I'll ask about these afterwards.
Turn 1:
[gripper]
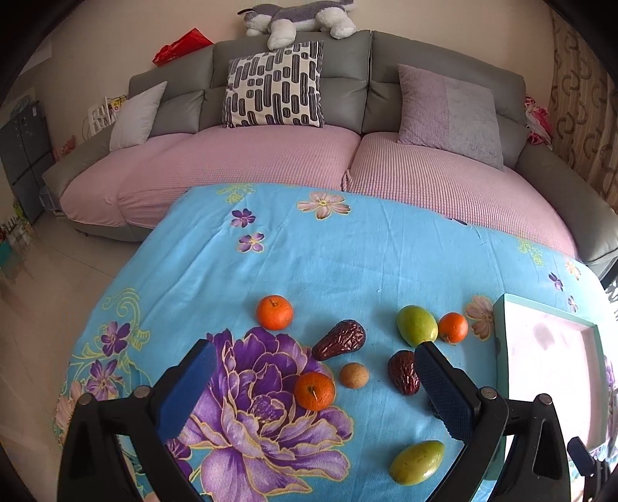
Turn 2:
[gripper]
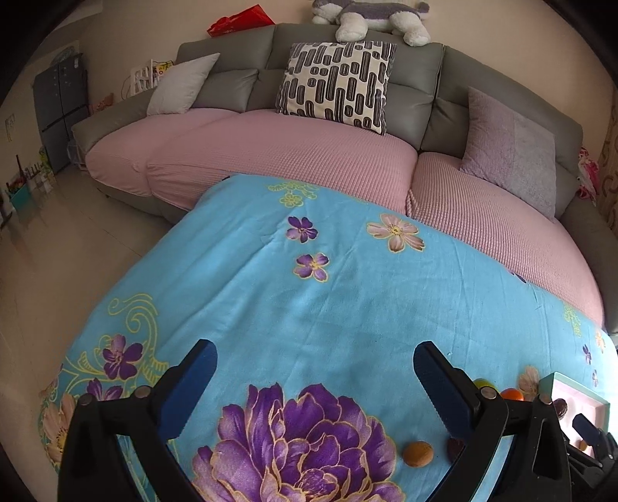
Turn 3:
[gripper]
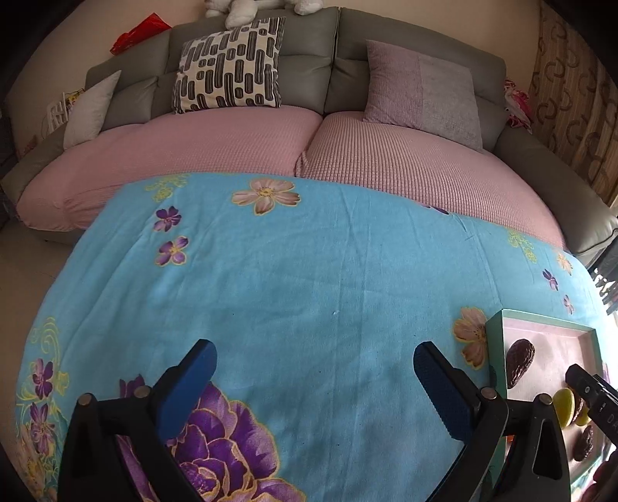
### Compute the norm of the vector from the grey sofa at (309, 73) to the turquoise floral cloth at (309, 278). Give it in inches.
32.8

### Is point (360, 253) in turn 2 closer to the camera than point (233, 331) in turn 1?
No.

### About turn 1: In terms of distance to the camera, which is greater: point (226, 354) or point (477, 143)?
point (477, 143)

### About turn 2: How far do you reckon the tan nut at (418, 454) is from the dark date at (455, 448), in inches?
1.6

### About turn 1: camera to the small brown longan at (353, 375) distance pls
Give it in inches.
7.9

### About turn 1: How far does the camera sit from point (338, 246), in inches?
13.1

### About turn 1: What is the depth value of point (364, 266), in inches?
12.2

